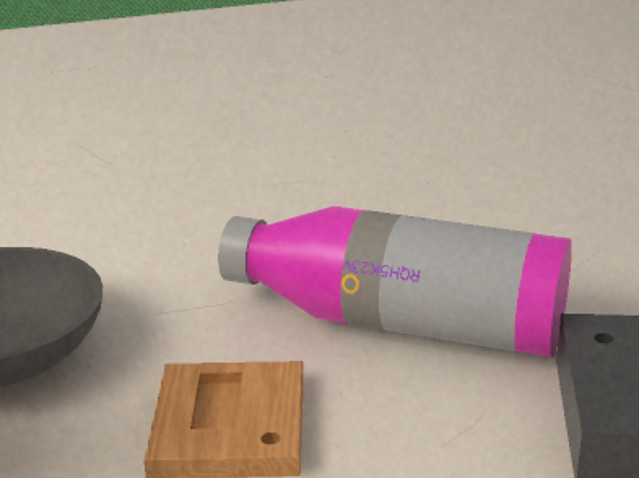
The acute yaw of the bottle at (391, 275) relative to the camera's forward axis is 70 degrees.
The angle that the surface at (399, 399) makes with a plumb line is 90 degrees.
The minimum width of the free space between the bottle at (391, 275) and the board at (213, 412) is 31 millimeters.
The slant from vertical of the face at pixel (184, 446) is 90 degrees.
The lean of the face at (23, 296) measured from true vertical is 48 degrees.
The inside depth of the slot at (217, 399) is 5 millimeters.
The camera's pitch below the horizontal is 27 degrees.
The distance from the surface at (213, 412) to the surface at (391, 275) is 93 millimeters.
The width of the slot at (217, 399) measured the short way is 17 millimeters.
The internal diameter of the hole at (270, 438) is 8 millimeters.
